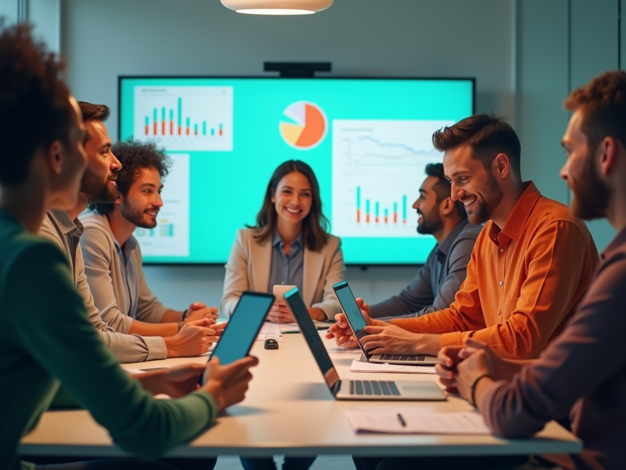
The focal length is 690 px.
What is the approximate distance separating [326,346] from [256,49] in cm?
287

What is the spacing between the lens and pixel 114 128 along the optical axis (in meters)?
4.90

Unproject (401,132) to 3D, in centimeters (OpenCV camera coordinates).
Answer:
(62, -72, 486)

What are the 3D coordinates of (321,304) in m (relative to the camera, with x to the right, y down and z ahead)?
(0.05, 0.36, 3.55)

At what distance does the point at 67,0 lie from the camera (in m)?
4.90

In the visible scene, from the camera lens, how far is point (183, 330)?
233cm

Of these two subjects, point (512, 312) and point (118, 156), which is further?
point (118, 156)

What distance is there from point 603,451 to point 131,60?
432 cm

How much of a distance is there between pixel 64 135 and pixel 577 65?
4.41 metres

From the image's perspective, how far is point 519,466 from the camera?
5.05ft

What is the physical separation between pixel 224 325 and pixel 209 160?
8.24ft

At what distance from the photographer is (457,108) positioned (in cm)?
484

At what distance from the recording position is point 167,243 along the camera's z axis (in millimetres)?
4871

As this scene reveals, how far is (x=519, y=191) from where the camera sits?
8.03ft

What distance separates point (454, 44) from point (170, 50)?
2.02m

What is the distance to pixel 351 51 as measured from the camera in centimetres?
490

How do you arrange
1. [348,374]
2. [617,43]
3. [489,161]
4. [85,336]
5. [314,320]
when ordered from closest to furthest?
1. [85,336]
2. [348,374]
3. [489,161]
4. [314,320]
5. [617,43]

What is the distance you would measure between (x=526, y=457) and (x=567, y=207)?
92 centimetres

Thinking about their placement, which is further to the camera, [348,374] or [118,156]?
[118,156]

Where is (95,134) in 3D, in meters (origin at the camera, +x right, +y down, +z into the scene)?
(-0.84, -0.39, 2.68)

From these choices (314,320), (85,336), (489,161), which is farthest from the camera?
(314,320)

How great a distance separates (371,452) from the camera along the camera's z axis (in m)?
1.35
